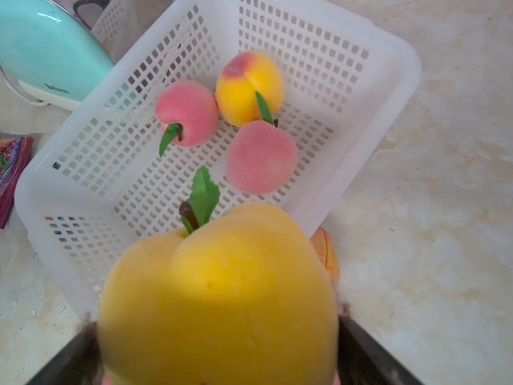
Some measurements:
Does moving the basket seen at (99, 196) to the image centre require decreasing its x-coordinate?
no
After mirroring the image left-to-right, on which side of the gripper, left or right, would the pink peach seen at (262, 155) sit?
left
With y measured downward from the top of the image, whose center has the lower y number, the large yellow peach seen at (252, 75) or the pink peach seen at (262, 155)?
the large yellow peach
